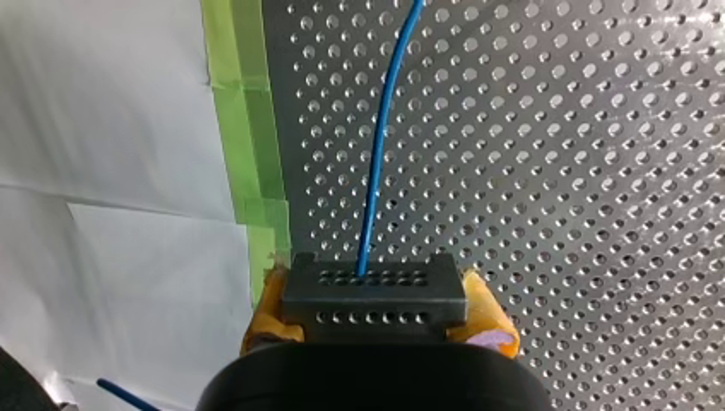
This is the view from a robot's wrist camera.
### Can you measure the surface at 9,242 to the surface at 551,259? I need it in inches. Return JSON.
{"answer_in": 21.7}

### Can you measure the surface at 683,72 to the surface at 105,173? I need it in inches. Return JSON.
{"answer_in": 18.8}

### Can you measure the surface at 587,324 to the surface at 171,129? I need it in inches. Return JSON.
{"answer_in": 15.2}

